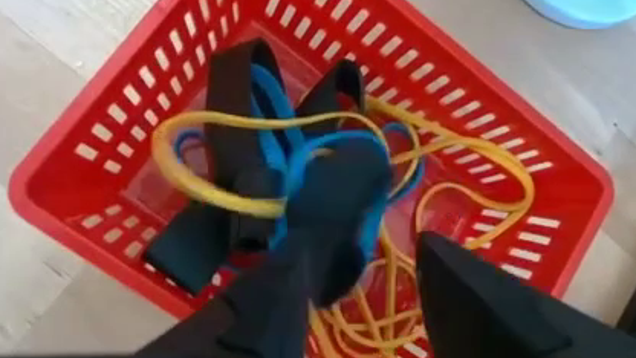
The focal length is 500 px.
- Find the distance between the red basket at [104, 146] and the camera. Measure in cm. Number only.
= 15.0
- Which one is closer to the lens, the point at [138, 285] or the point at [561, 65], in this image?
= point at [138, 285]
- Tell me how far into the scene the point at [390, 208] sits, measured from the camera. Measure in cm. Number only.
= 20.7
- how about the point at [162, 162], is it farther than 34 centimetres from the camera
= no
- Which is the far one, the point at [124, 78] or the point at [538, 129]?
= point at [538, 129]
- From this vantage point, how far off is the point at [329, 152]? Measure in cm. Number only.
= 15.6
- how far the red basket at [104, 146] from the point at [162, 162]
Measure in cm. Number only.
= 2.6
